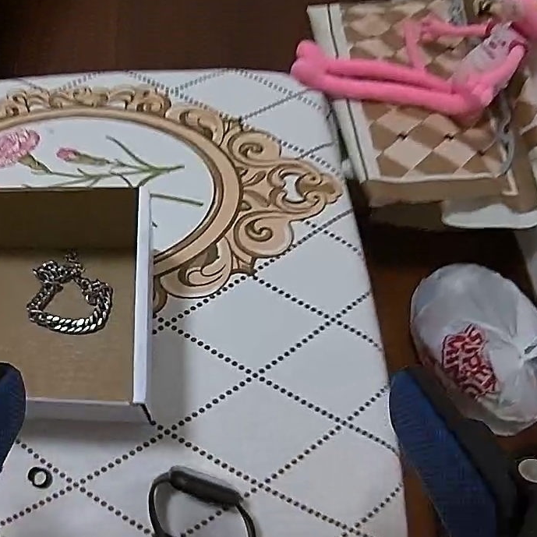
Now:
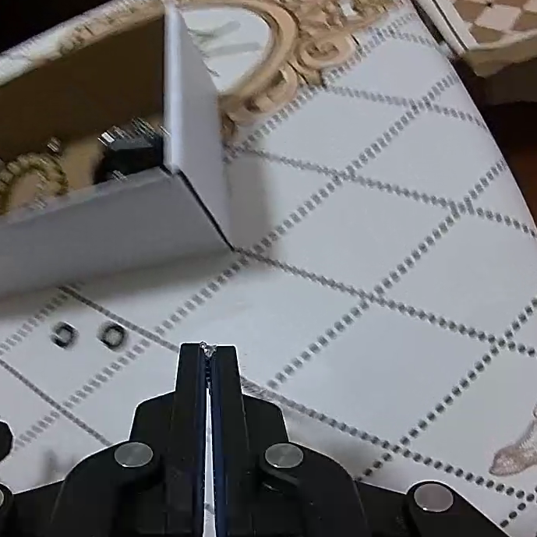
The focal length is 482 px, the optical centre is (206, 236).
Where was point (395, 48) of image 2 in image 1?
[324, 247]
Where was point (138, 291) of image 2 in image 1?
[63, 439]
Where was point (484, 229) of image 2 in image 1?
[358, 444]
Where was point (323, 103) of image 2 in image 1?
[250, 292]
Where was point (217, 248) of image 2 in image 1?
[140, 422]
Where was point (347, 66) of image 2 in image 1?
[279, 257]
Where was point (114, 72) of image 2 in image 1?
[63, 216]
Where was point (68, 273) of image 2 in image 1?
out of view
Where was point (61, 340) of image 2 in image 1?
out of view
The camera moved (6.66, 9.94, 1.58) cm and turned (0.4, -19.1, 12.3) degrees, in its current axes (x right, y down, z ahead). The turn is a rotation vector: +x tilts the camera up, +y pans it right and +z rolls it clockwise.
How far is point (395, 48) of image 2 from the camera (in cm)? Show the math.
Same point in image 1: (324, 247)
Lens distortion: too large to triangulate
Depth by eye ≈ 26.7 cm
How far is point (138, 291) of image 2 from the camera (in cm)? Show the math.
Same point in image 1: (63, 439)
Lens distortion: too large to triangulate
Depth by eye ≈ 25.0 cm
